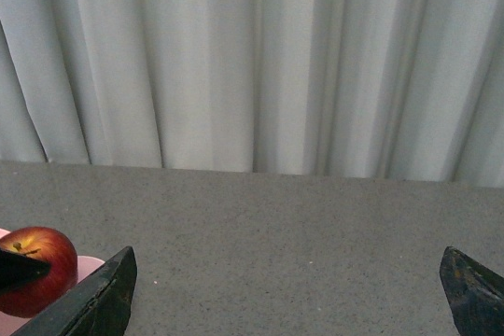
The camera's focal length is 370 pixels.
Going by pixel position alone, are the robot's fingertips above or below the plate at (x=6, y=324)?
above
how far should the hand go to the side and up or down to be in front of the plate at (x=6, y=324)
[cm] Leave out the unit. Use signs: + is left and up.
[25.3, -24.6]
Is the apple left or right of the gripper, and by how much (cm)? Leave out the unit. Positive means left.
19.9
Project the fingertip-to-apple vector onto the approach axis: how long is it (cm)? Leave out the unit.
19.0
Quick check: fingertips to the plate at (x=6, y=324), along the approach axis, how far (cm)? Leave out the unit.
16.5
